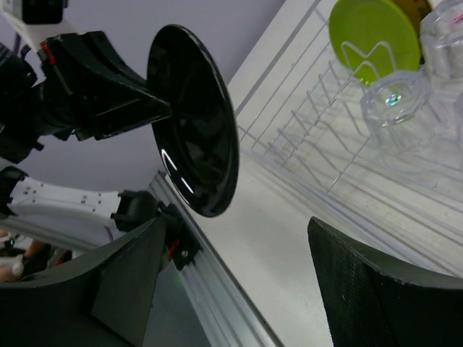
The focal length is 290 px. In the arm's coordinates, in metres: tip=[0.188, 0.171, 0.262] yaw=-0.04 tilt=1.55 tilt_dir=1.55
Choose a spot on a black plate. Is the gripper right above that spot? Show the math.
Black plate: pixel (197, 141)
Spot straight below the gripper: (403, 304)
Error right in the image ≈ -0.053 m
Error up in the image ≈ 0.095 m
Image right, in the arm's axes = (cos(yaw), sin(yaw)) = (cos(-0.04), sin(-0.04)) = (0.999, -0.040)
Image up, in the arm's axes = (-sin(yaw), cos(yaw)) = (0.040, 0.999)
Move = error right × image right + error up × image up = -0.053 × (0.999, -0.040) + 0.095 × (0.040, 0.999) = (-0.049, 0.097) m
New position = tip + move = (0.188, 0.171) + (-0.049, 0.097) = (0.139, 0.268) m
Distance to move = √((-0.049)² + 0.097²) = 0.109 m
Lined up (within 0.02 m)? 0.109 ≥ 0.02, so no
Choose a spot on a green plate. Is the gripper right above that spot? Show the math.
Green plate: pixel (364, 23)
Spot straight below the gripper: (403, 304)
Error right in the image ≈ 0.096 m (measured in the arm's xy plane; from this camera angle, the point appears left of the landing spot)
Error up in the image ≈ 0.316 m
Image right, in the arm's axes = (cos(yaw), sin(yaw)) = (cos(-0.04), sin(-0.04)) = (0.999, -0.040)
Image up, in the arm's axes = (-sin(yaw), cos(yaw)) = (0.040, 0.999)
Move = error right × image right + error up × image up = 0.096 × (0.999, -0.040) + 0.316 × (0.040, 0.999) = (0.109, 0.312) m
New position = tip + move = (0.188, 0.171) + (0.109, 0.312) = (0.297, 0.483) m
Distance to move = √(0.109² + 0.312²) = 0.330 m
Lined up (within 0.02 m)? 0.330 ≥ 0.02, so no
